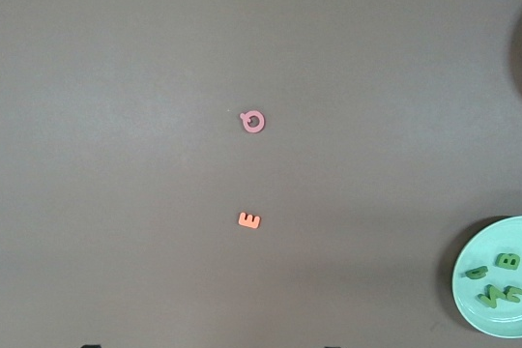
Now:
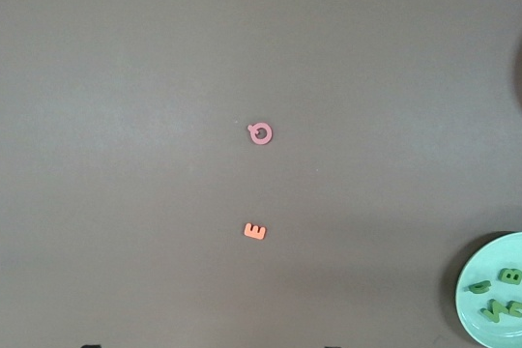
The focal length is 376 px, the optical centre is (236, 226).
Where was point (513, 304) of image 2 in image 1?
[511, 289]
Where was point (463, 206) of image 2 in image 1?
[459, 191]
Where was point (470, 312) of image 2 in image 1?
[467, 298]
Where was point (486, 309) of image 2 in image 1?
[483, 295]
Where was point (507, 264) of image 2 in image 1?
[503, 249]
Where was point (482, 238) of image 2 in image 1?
[479, 223]
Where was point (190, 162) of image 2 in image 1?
[183, 152]
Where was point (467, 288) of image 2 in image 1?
[464, 274]
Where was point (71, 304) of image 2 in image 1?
[67, 296]
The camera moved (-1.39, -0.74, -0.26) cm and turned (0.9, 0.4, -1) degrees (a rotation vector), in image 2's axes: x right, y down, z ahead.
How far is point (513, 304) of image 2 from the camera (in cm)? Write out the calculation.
Same point in image 1: (511, 289)
Lens distortion: small
Corrected for the turn = (511, 289) rotated by (-0.9, -0.4, 1) degrees = (507, 300)
Parallax in x = 507 - 513 = -6 px, too small to triangulate
Depth: about 59.8 cm
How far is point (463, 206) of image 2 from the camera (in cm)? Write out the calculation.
Same point in image 1: (459, 191)
Lens distortion: small
Corrected for the turn = (459, 191) rotated by (-0.9, -0.4, 1) degrees = (456, 201)
Parallax in x = 456 - 463 = -7 px, too small to triangulate
Depth: about 58.8 cm
